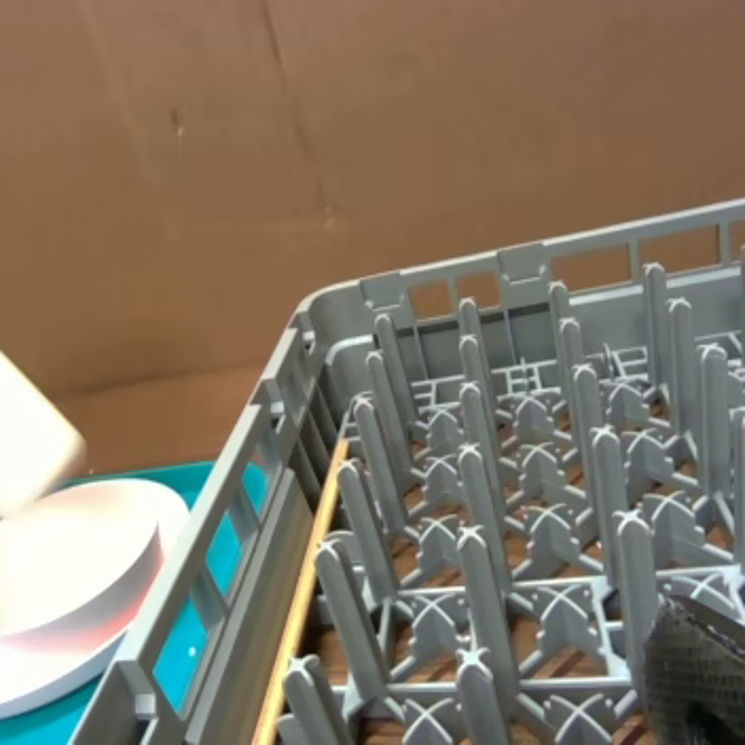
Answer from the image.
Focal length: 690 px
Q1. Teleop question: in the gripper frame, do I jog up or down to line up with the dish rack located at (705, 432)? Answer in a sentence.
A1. Move down.

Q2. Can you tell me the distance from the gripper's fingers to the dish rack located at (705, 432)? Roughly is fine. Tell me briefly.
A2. Looks like 293 mm.

